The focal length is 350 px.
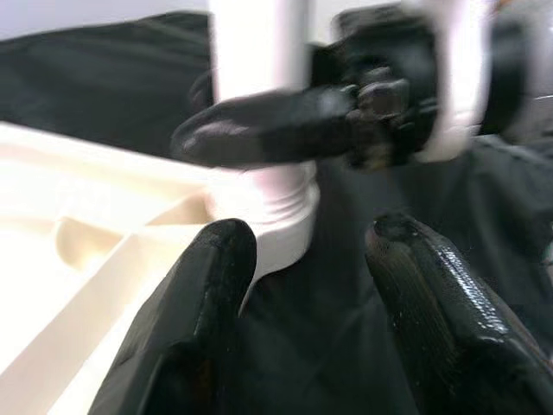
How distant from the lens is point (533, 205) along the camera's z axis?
23.8 centimetres

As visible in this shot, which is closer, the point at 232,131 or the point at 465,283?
the point at 465,283

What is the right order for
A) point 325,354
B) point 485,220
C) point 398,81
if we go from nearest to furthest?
1. point 398,81
2. point 325,354
3. point 485,220

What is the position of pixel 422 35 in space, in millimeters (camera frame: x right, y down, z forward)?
(44, -53, 109)

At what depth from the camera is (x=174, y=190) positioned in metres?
0.173

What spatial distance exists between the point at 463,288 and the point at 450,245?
1.2cm

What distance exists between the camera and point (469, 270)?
0.066m

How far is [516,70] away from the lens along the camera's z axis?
0.113 metres

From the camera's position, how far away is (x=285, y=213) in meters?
0.160

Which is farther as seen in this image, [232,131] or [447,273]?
[232,131]

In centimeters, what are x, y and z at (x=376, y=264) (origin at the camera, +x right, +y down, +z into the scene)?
(2.5, 1.6, 9.2)

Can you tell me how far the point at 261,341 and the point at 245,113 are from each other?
0.094 meters

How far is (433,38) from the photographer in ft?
0.355

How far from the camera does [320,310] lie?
160 millimetres

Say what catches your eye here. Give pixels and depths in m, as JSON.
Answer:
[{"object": "corner socket", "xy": [277, 216], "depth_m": 0.160}]

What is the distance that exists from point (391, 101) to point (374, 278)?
0.054 meters

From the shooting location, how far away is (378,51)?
112 mm

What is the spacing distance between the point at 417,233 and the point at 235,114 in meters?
0.067
